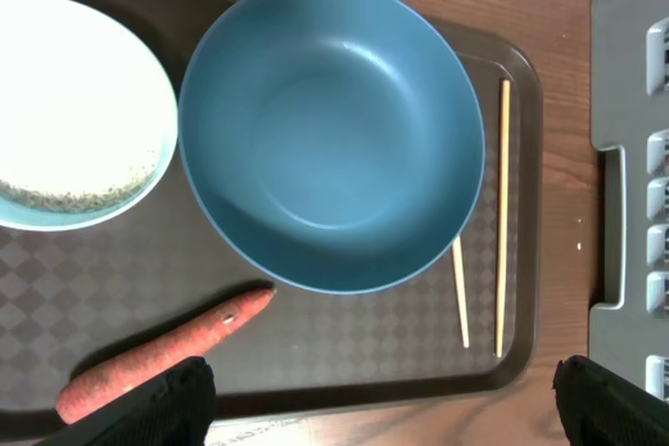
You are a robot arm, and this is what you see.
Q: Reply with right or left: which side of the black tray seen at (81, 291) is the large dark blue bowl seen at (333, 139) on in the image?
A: right
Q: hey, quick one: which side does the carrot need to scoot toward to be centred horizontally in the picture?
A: right
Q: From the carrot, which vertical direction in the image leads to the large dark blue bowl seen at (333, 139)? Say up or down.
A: up
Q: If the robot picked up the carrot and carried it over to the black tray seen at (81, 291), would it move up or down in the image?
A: up
